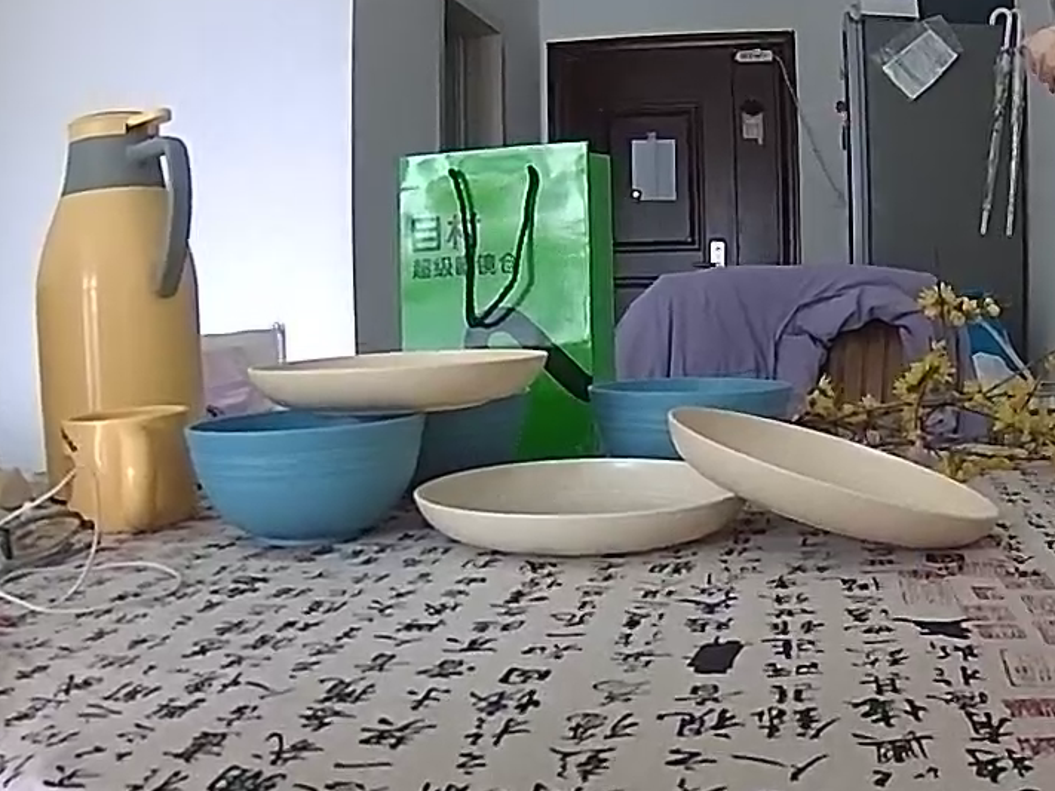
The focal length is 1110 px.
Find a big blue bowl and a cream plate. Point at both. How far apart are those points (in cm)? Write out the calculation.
Big blue bowl: pixel (276, 474), depth ~ 59.6 cm
Cream plate: pixel (756, 466), depth ~ 55.2 cm
Offset in the image plane ~ 26.1 cm
Depth offset = 59.6 - 55.2 = 4.4 cm
Distance = sqrt(offset in the image plane**2 + depth offset**2) = sqrt(26.1**2 + 4.4**2) = 26.5 cm
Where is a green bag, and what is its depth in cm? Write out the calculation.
Position in the image: (499, 232)
Opposite edges: (399, 304), (613, 300)
Apparent size = sqrt((613 - 399)**2 + (304 - 300)**2) = 214 px
Physical size ~ 18.7 cm
Depth = focal length * physical size / apparent size = 1110 * 18.7 / 214 = 97.0 cm
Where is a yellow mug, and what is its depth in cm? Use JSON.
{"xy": [128, 460], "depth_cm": 65.6}
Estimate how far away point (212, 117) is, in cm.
307.4
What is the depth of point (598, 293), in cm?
93.2
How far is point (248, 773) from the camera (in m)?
0.321
